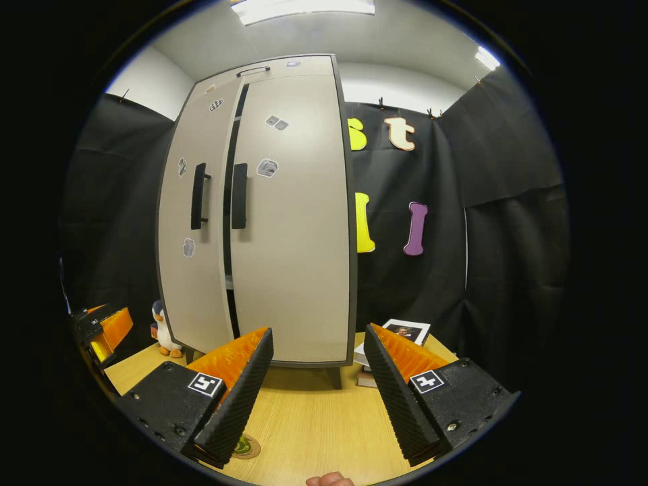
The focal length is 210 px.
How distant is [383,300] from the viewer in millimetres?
849

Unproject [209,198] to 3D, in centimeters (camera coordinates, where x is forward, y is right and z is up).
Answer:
(32.2, -20.7, 9.7)

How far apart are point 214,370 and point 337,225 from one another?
11.84 inches

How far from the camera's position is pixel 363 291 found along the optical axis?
2.748ft

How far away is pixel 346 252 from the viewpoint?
34.5 centimetres

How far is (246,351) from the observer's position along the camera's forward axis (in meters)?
0.103

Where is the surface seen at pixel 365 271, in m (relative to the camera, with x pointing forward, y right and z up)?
(0.834, 0.173, -0.130)

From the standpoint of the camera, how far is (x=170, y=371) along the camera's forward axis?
0.177 ft

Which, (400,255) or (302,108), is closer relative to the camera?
(302,108)

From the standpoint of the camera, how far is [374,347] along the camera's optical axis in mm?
116

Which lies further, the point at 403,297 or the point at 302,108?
the point at 403,297

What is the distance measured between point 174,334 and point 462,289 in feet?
4.040

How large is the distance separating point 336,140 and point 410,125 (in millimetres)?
820

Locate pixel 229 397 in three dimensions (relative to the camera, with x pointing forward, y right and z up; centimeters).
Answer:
(5.5, -4.1, -7.6)

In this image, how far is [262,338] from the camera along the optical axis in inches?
4.85

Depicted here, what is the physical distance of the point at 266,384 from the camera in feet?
1.277

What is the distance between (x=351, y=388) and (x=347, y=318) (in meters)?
0.259

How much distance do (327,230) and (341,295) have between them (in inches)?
5.14

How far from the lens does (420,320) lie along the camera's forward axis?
86.2 cm

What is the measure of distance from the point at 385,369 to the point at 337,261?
0.848 ft
